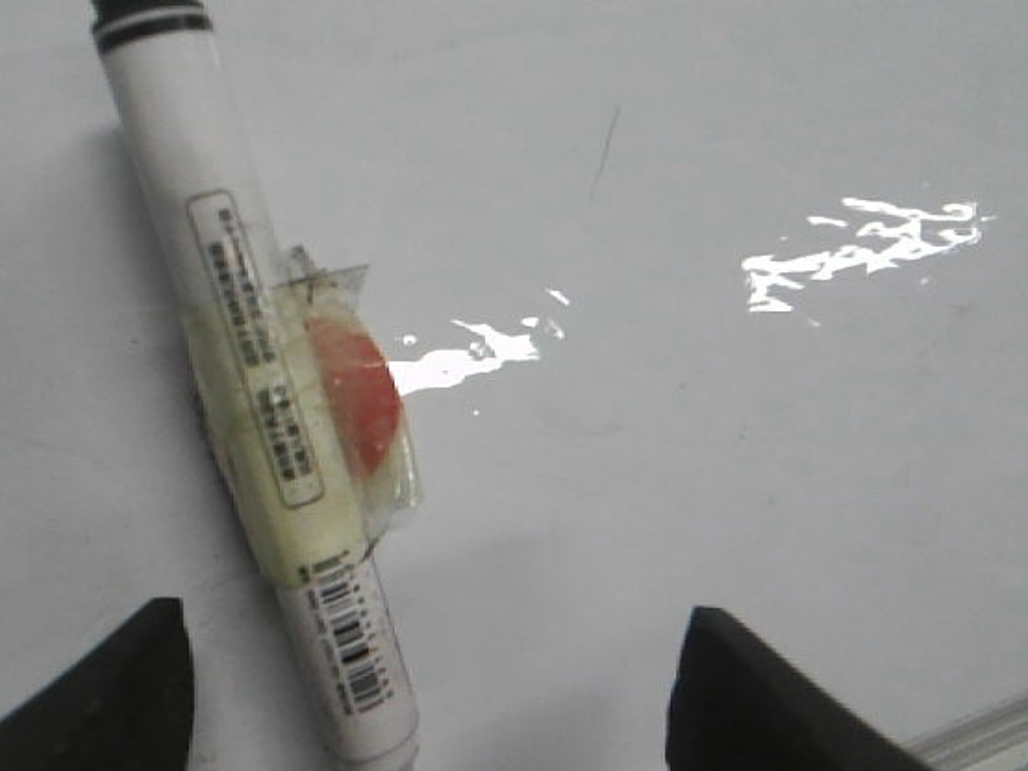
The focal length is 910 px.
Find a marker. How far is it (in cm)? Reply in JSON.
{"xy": [273, 425], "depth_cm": 12.4}
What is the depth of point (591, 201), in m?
0.16
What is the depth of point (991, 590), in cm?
18.8
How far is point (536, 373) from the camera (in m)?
0.16
